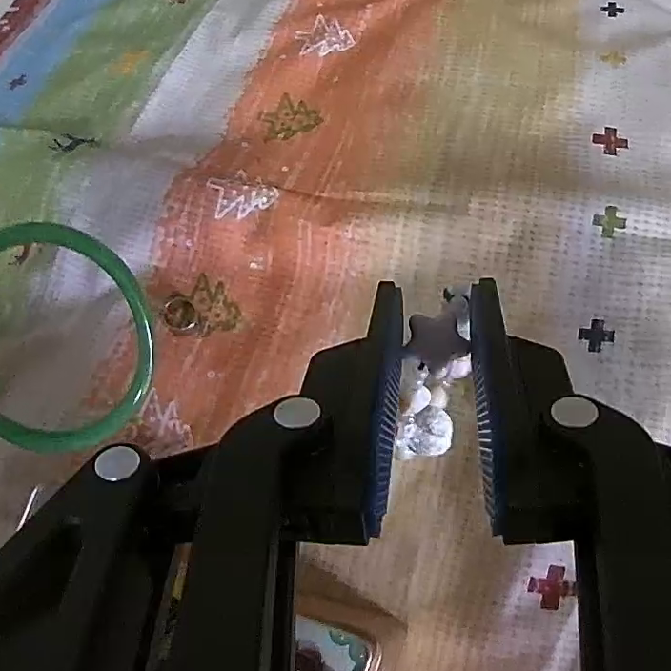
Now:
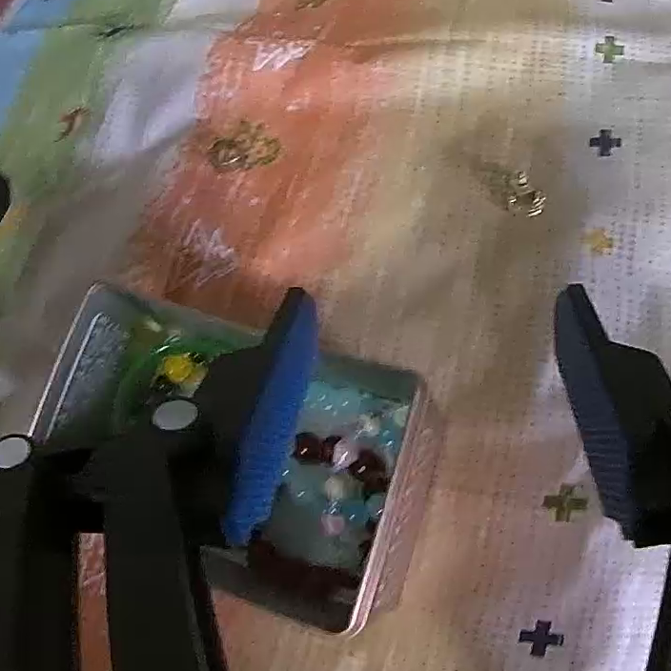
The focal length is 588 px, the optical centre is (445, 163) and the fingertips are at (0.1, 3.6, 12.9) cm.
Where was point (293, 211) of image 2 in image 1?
[251, 393]
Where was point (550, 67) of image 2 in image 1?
[542, 241]
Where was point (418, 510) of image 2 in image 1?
out of view
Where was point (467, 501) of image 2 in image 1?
out of view
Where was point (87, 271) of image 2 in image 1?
[39, 428]
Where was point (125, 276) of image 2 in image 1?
[76, 441]
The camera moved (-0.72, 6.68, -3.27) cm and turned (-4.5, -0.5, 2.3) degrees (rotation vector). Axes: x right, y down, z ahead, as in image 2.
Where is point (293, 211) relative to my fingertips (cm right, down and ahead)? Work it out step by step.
Match in image 1: (251, 393)
Lens distortion: too large to triangulate
Depth ~ 29.0 cm
Right of the camera ~ -7.7 cm
Down from the camera ~ 2.4 cm
From the fingertips = (right, down, depth) - fingertips = (-7.7, 2.4, 29.0) - (0.1, 3.6, 12.9) = (-7.8, -1.2, 16.1) cm
Between the fingers? no
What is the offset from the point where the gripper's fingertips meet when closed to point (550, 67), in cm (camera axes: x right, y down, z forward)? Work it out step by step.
Match in image 1: (542, 241)
Lens distortion: small
Corrected for the turn = (542, 241) rotated by (4.5, 0.5, -2.3) degrees = (549, 190)
Parallax in y = 190 - 67 = 123 px
Pixels from centre = 190 - 163 = 27 px
Depth = (focal length * move down - pixels from centre * move ahead) / parallax = (588 * 6.68 - 27 * (-3.27)) / 123 = (3927.84 - (-88.29)) / 123 = 4016.13 / 123 = 32.7 cm
Right of the camera ~ 5.9 cm
Down from the camera ~ -5.5 cm
From the fingertips = (right, down, depth) - fingertips = (5.9, -5.5, 32.7) - (0.1, 3.6, 12.9) = (5.8, -9.1, 19.8) cm
Between the fingers? no
